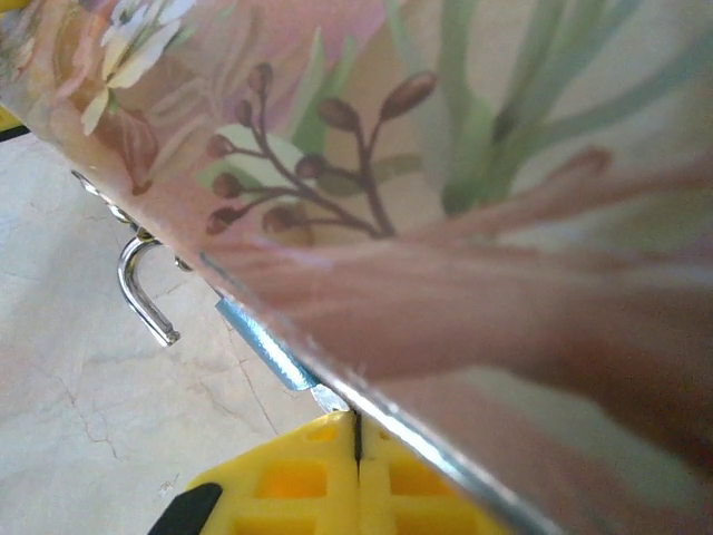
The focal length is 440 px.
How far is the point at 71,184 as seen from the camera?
0.994 ft

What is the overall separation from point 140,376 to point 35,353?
114mm

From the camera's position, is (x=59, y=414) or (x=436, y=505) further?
(x=59, y=414)

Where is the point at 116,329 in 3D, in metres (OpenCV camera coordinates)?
(-0.113, 0.029, 0.209)

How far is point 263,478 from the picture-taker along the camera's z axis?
6.9 cm

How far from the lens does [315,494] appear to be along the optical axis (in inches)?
2.83

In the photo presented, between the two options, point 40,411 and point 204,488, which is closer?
point 204,488

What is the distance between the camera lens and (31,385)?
0.24 meters

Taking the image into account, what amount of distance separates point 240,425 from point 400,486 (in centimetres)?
8.8

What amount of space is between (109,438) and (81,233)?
14.0cm

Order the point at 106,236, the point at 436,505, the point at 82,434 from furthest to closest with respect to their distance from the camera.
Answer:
the point at 106,236, the point at 82,434, the point at 436,505

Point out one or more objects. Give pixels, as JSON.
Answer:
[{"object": "small silver key", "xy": [329, 397]}]

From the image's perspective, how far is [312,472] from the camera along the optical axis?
0.07m

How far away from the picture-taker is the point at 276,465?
7.1 cm

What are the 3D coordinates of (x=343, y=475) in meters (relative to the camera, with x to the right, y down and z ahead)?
(-0.001, 0.031, 0.065)

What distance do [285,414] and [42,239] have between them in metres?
0.26

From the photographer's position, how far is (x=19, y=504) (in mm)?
208

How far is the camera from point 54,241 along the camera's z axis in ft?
0.95
